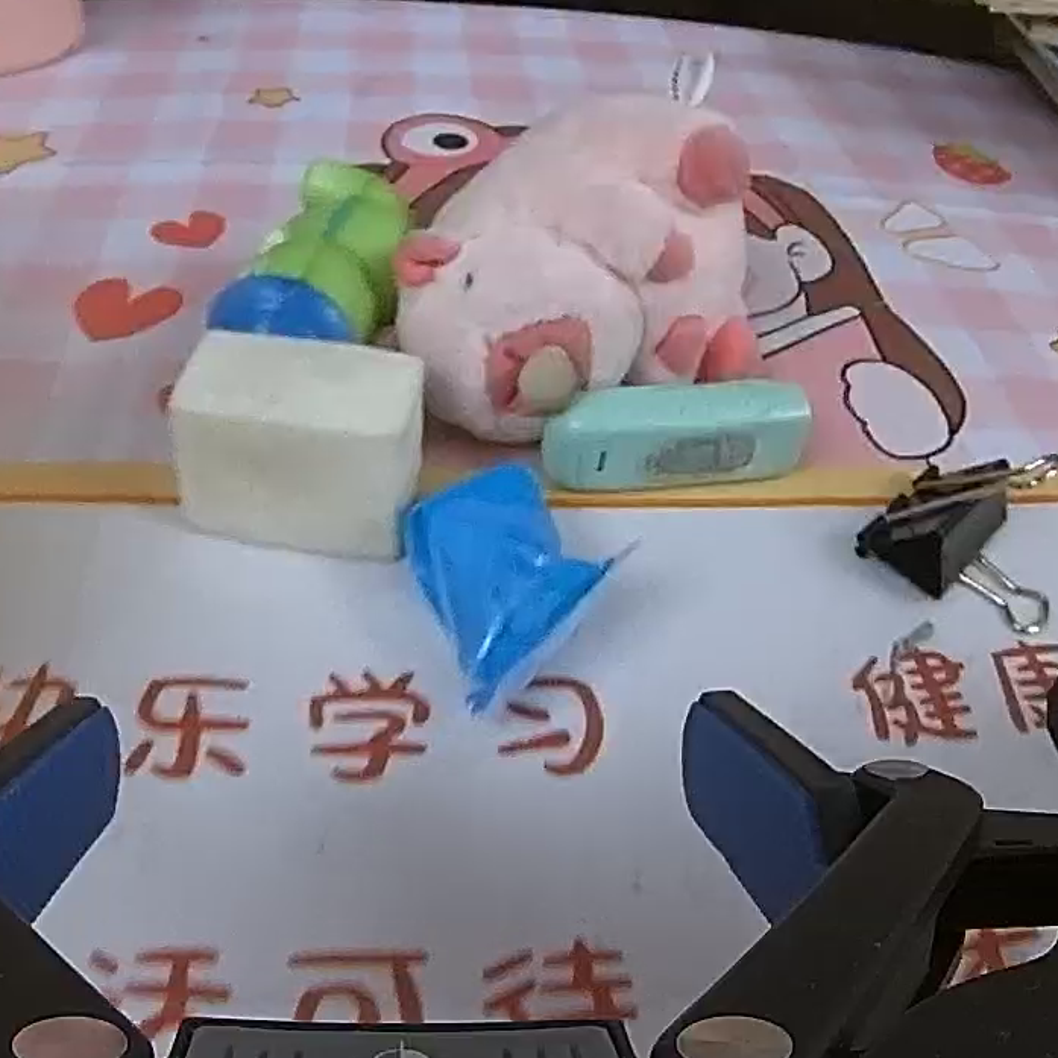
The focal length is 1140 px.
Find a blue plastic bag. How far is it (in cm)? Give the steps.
Pixel: (510, 583)
Opposite edges: (470, 476), (549, 650)
Size in pixels = √((549 - 470)² + (650 - 476)²) = 191 px
True size ≈ 4.3 cm
Distance = focal length × true size / size in pixels = 1140 × 4.3 / 191 = 25.7 cm
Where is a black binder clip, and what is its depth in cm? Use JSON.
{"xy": [944, 524], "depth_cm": 25.8}
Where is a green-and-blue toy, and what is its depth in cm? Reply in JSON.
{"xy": [325, 267], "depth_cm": 28.2}
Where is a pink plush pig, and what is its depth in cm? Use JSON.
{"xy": [576, 260], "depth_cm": 27.1}
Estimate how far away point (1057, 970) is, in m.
0.061
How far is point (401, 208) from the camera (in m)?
0.307
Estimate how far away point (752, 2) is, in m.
0.583
